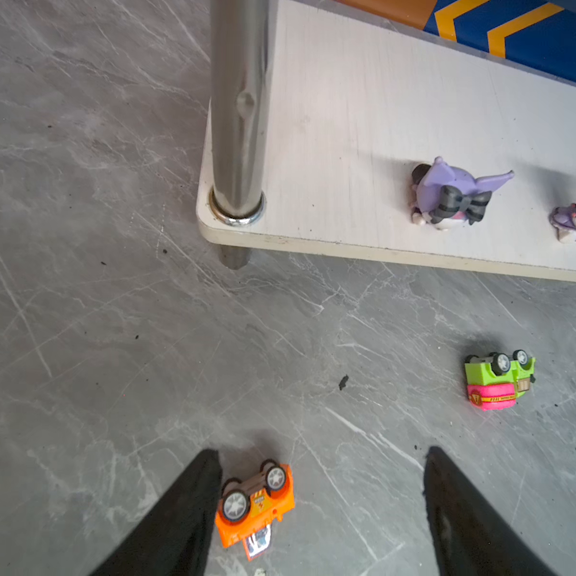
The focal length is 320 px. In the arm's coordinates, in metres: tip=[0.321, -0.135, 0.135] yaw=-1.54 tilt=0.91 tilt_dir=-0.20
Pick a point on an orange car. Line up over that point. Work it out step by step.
Orange car: pixel (255, 500)
Spot straight below the gripper: (264, 449)
Gap right in the image ≈ -0.008 m
Gap up in the image ≈ -0.021 m
Image right, in the arm's axes = (cos(yaw), sin(yaw)) = (cos(-1.54), sin(-1.54)) = (0.031, -1.000)
Image up, in the arm's axes = (-sin(yaw), cos(yaw)) = (1.000, 0.031)
Move = gap right * image right + gap up * image up = -0.008 * (0.031, -1.000) + (-0.021) * (1.000, 0.031) = (-0.021, 0.007) m
Target = tip + move = (0.321, -0.135) + (-0.021, 0.007) = (0.300, -0.128) m
Distance to move = sqrt((-0.021)^2 + 0.007^2) = 0.022 m
Lined up before the move (within 0.02 m)? 0.022 >= 0.02, so no
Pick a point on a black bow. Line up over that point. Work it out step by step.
Black bow: pixel (456, 202)
Spot straight below the gripper: (264, 449)
Gap right in the image ≈ 0.082 m
Gap up in the image ≈ 0.116 m
Image right, in the arm's axes = (cos(yaw), sin(yaw)) = (cos(-1.54), sin(-1.54)) = (0.031, -1.000)
Image up, in the arm's axes = (-sin(yaw), cos(yaw)) = (1.000, 0.031)
Move = gap right * image right + gap up * image up = 0.082 * (0.031, -1.000) + 0.116 * (1.000, 0.031) = (0.119, -0.078) m
Target = tip + move = (0.321, -0.135) + (0.119, -0.078) = (0.440, -0.213) m
Distance to move = sqrt(0.119^2 + (-0.078)^2) = 0.142 m
Lined up before the move (within 0.02 m)? 0.142 >= 0.02, so no
